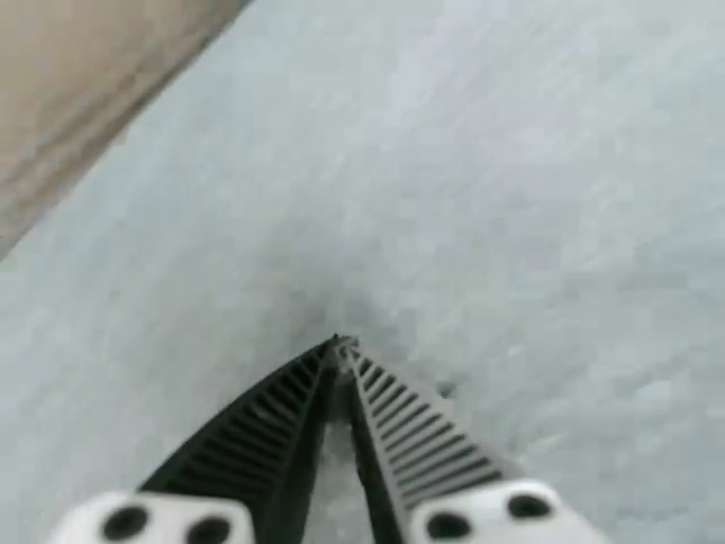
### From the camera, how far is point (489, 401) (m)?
About 0.205 m.

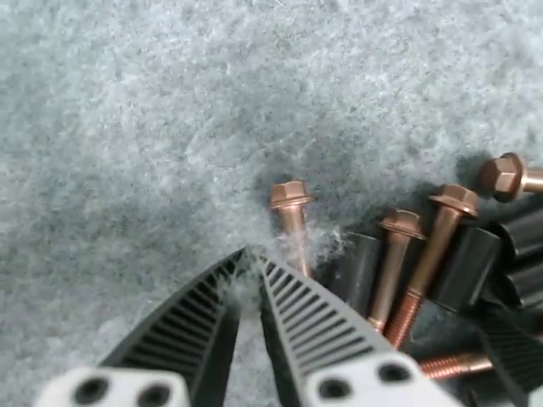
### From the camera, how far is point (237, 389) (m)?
About 0.156 m.

